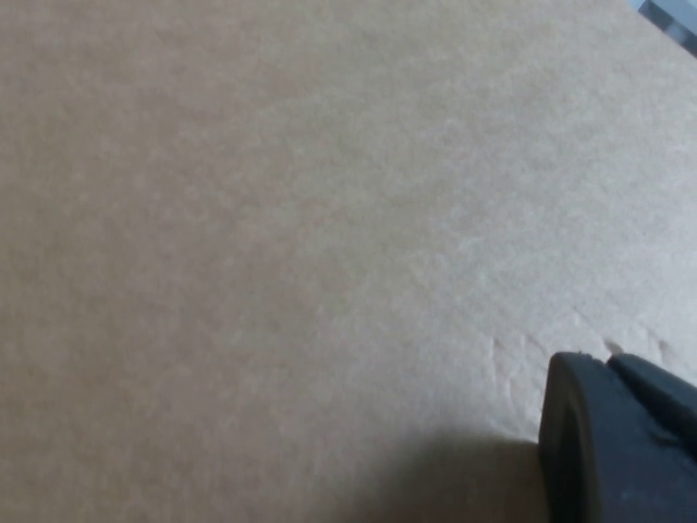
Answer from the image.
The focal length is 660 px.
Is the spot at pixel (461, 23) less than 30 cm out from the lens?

Yes.

